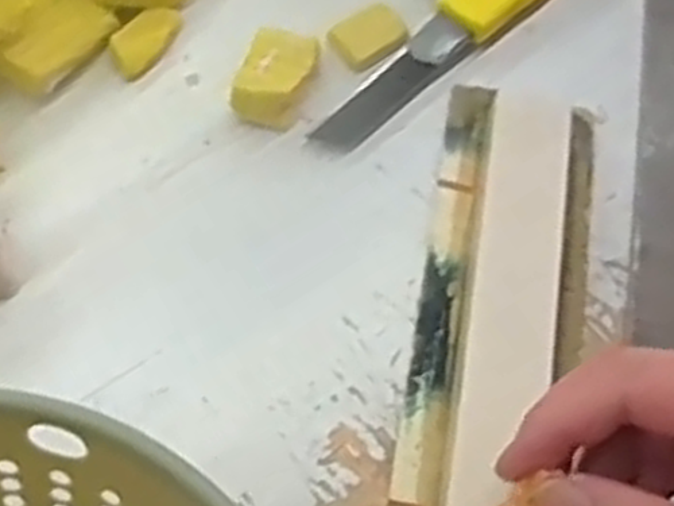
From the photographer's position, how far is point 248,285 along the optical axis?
0.438 m

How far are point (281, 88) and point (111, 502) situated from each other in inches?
7.84

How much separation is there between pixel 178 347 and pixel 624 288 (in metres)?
0.184

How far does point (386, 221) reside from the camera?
45.9 cm

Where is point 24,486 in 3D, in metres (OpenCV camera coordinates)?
(-0.106, 0.079, 0.355)

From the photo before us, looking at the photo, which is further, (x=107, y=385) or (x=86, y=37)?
(x=86, y=37)

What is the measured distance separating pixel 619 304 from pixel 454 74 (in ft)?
0.440

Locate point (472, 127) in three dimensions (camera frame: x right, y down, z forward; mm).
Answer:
(59, -56, 481)

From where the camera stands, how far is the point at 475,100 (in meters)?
0.488

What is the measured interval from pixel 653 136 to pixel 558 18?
80 millimetres

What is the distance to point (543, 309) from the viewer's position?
0.410 metres

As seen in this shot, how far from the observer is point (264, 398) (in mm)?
413

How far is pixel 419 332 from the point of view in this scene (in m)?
0.432

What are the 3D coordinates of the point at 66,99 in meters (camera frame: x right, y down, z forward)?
(-0.124, -0.070, 0.477)

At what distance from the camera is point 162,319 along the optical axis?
0.425 m

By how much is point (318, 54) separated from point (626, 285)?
0.167m

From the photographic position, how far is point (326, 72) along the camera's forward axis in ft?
1.622

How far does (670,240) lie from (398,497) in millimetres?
161

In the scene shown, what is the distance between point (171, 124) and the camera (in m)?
0.473
